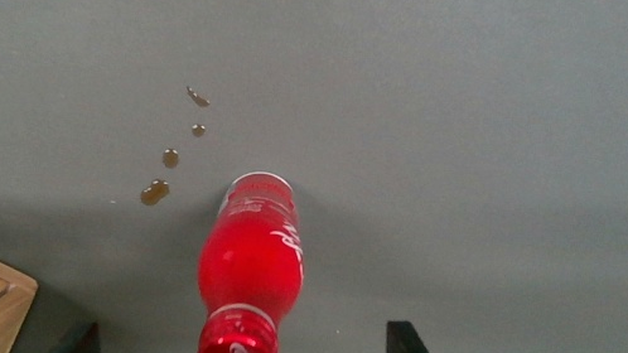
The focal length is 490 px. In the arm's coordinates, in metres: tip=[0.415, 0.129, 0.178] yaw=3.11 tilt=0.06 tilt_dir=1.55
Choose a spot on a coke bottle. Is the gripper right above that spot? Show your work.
Coke bottle: pixel (250, 267)
Where the gripper would land: (241, 304)
Offset right in the image ~ 0.001 m
Offset up in the image ~ -0.002 m
Image right, in the arm's axes = (cos(yaw), sin(yaw)) = (cos(3.11), sin(3.11)) = (-1.000, 0.032)
Image up, in the arm's axes = (-sin(yaw), cos(yaw)) = (-0.032, -1.000)
Move = offset right * image right + offset up * image up = 0.001 * (-1.000, 0.032) + (-0.002) * (-0.032, -1.000) = (-0.001, 0.002) m
Target = tip + move = (0.415, 0.129) + (-0.001, 0.002) = (0.414, 0.131) m
Length of the move = sqrt((-0.001)**2 + 0.002**2) = 0.002 m
Lined up (within 0.02 m)? 0.002 < 0.02, so yes
